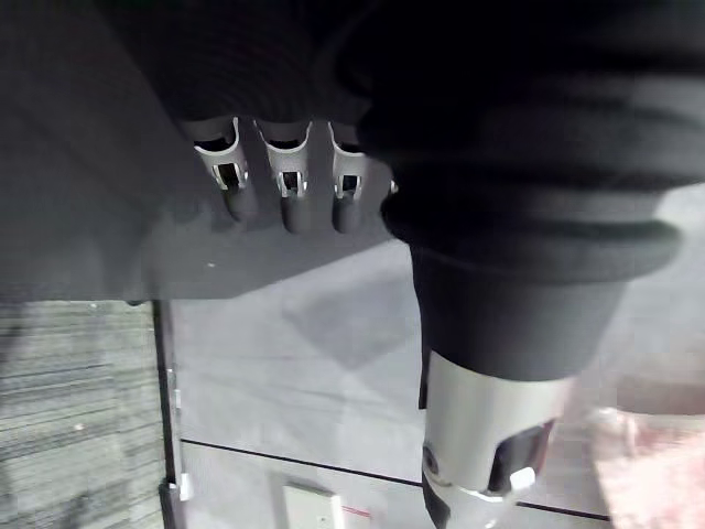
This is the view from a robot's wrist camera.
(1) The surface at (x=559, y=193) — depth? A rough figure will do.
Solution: Looks like 5 centimetres.
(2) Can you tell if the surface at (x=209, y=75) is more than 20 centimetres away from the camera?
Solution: nope
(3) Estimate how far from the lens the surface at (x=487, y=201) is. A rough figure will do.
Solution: Estimated at 6 centimetres.
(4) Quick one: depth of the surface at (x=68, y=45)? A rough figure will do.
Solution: That's 7 centimetres.
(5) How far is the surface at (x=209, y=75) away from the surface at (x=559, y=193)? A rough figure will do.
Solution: The distance is about 7 centimetres.
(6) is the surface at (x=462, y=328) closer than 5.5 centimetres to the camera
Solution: nope
